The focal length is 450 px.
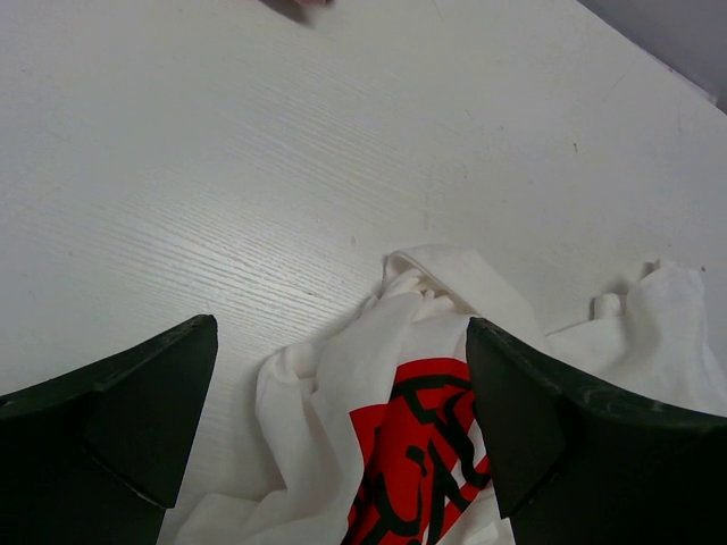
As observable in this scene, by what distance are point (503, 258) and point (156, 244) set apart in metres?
0.267

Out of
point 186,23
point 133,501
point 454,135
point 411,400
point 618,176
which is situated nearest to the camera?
point 133,501

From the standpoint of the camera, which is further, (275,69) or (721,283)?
(721,283)

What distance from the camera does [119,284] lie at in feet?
0.867

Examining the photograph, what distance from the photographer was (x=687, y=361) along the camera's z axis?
0.350m

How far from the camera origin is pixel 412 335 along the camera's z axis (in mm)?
266

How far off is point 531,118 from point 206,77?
0.948ft

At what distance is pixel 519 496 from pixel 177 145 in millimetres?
279

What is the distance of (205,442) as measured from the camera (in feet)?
0.877

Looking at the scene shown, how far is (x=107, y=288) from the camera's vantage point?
0.261 m

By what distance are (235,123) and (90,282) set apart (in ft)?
0.458

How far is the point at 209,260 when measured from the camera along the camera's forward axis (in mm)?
286

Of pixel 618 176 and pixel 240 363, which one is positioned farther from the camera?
pixel 618 176

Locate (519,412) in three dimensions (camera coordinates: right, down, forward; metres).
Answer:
(0.037, 0.030, 0.099)

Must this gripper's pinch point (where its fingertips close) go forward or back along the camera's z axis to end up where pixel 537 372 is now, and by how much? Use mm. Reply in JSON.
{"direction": "back", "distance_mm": 55}

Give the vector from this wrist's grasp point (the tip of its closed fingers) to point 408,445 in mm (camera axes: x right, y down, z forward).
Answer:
(33, 70, 80)

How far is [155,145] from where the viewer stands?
0.934 ft

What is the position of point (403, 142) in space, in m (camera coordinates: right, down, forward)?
(0.039, -0.107, 0.356)

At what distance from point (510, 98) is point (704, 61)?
1.002 feet

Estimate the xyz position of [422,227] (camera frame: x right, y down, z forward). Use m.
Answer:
(0.052, -0.038, 0.349)

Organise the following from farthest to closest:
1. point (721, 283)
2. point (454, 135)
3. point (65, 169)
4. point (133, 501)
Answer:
point (721, 283), point (454, 135), point (65, 169), point (133, 501)

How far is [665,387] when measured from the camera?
1.132ft

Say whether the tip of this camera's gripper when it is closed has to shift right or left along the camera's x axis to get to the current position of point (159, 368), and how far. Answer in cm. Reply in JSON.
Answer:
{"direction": "left", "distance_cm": 4.2}

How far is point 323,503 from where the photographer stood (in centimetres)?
21.4

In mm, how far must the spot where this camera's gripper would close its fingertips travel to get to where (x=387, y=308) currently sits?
136

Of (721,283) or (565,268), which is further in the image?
(721,283)

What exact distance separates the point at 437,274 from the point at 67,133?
24.9 cm
